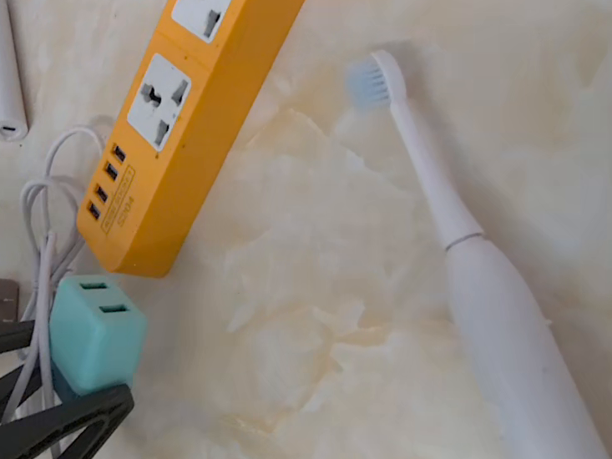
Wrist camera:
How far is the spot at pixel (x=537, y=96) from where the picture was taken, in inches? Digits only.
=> 7.5
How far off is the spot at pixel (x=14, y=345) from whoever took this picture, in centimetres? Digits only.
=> 22.6
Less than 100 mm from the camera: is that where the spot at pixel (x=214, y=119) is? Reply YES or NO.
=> NO
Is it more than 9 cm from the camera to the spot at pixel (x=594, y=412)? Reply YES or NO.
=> YES
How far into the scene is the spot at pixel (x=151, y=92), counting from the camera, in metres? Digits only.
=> 0.248
